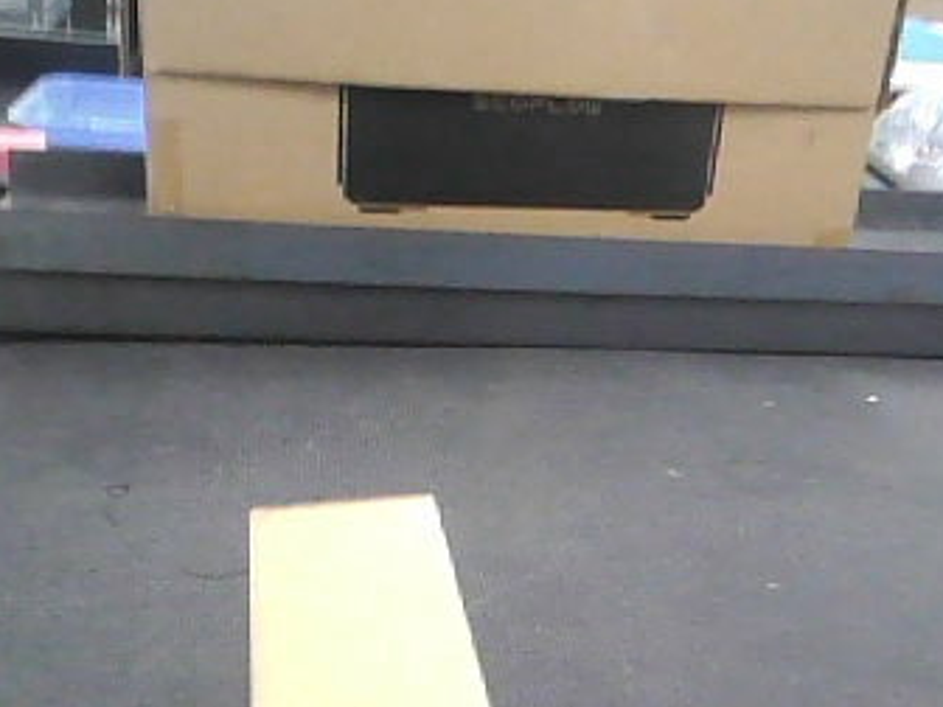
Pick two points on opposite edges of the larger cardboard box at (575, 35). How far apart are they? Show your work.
True size ≈ 46.8 cm
Edges: (145, 10), (891, 55)
Size in pixels = sqrt((891 - 145)^2 + (55 - 10)^2) = 747 px
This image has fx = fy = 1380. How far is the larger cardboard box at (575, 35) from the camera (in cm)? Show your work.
Distance from the camera = focal length * true size / size in pixels = 1380 * 46.8 / 747 = 86.5 cm
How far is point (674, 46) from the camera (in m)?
0.87
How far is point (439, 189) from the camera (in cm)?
89.0
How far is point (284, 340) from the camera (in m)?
0.89
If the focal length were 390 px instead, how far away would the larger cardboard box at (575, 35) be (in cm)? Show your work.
Distance from the camera = focal length * true size / size in pixels = 390 * 46.8 / 747 = 24.4 cm
